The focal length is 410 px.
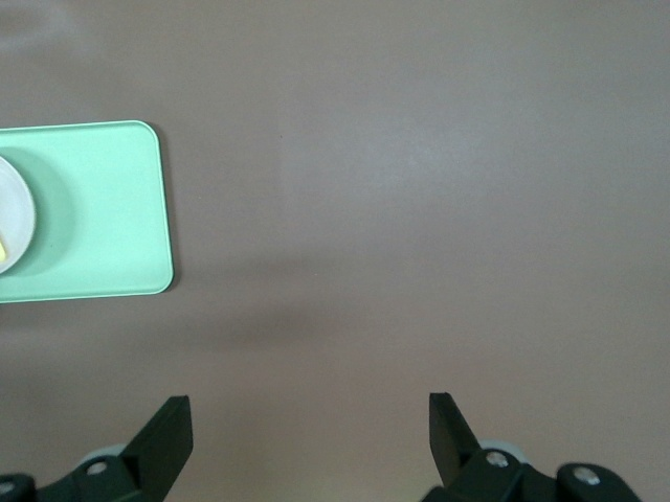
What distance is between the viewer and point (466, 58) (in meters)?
0.58

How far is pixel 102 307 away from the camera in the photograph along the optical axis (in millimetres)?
648

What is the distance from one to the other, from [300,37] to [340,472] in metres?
0.69

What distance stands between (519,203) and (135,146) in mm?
587

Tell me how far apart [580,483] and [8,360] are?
0.84m

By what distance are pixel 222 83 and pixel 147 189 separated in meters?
0.20

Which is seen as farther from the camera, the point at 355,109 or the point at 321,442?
the point at 321,442

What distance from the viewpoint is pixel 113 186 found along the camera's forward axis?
618 millimetres

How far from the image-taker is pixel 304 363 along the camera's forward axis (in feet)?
2.15

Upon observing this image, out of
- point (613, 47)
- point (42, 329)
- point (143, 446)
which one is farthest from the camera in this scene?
point (42, 329)

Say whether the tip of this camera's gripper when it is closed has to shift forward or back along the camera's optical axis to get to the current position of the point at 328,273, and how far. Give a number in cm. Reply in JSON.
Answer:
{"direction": "forward", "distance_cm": 46.9}

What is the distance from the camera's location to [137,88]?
59.7 centimetres

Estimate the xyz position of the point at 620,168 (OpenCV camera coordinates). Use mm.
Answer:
(422, -125, 600)

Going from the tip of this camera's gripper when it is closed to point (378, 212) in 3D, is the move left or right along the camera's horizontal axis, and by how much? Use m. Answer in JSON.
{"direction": "right", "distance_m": 0.073}

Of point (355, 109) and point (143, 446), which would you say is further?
point (355, 109)

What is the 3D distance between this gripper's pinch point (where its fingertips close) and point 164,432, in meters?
0.06

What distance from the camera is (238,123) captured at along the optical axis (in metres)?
0.60

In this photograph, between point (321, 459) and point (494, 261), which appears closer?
point (494, 261)

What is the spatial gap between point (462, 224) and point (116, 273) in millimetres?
545

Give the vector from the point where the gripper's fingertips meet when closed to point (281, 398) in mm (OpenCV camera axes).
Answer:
(-82, 181, 501)

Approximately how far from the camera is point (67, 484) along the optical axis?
10.0cm

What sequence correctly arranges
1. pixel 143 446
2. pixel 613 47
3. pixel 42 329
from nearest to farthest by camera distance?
pixel 143 446 → pixel 613 47 → pixel 42 329

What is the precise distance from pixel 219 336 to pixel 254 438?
0.613 ft

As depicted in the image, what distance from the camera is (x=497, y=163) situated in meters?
0.60

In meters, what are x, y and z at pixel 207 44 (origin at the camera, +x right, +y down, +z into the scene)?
(-0.189, -0.304, 0.586)

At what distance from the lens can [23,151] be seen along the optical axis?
0.61 m

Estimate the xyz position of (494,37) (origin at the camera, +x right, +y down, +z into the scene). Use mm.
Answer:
(225, -310, 577)
